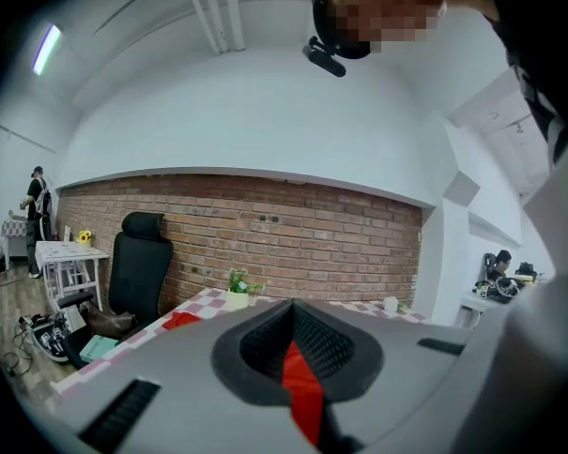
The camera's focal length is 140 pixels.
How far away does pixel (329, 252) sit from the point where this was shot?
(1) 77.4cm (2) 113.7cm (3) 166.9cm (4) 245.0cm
(1)
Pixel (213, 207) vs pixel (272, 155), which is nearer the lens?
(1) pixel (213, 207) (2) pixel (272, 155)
(2)
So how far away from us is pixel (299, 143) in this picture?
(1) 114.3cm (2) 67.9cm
(2)
